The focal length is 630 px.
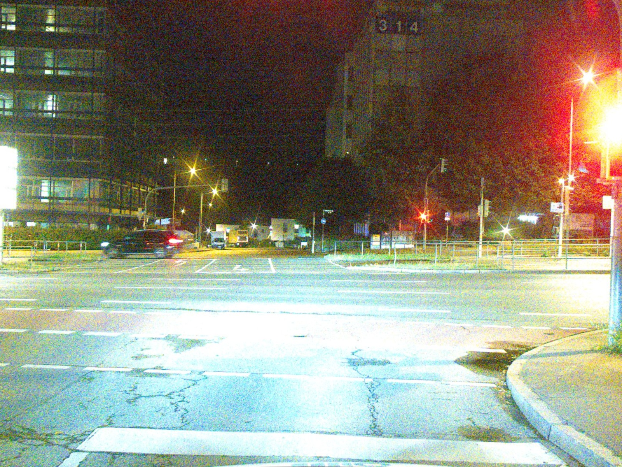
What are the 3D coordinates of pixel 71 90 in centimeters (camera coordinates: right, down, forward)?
(-2251, -1284, 5885)

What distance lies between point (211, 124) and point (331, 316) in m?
21.0

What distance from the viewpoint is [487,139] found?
54222mm

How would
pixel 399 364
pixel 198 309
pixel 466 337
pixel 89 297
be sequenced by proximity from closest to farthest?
pixel 399 364, pixel 466 337, pixel 198 309, pixel 89 297

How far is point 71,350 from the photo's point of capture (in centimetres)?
800

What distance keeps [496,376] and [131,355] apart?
14.6 feet

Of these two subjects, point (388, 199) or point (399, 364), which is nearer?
point (399, 364)

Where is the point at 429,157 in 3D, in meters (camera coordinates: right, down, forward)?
(9.88, -6.03, 52.20)

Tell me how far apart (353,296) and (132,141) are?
5496 centimetres

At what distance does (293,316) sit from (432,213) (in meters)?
41.1

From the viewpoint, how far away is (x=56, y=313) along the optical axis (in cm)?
1163

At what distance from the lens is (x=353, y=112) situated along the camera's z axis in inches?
3002

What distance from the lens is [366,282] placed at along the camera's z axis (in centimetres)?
1967

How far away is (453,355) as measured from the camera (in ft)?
28.2

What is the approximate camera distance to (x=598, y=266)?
82.8 feet

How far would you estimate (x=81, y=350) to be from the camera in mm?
8005

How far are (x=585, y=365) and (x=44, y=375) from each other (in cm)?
622

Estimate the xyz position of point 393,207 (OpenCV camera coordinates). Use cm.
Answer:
(680, -205, 5173)

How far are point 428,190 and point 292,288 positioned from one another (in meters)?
35.6

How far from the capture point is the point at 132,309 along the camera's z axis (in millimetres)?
12384

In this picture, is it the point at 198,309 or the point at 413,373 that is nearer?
the point at 413,373

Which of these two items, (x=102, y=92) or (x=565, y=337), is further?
(x=102, y=92)

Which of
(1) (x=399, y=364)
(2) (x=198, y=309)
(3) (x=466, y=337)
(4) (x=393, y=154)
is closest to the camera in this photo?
(1) (x=399, y=364)
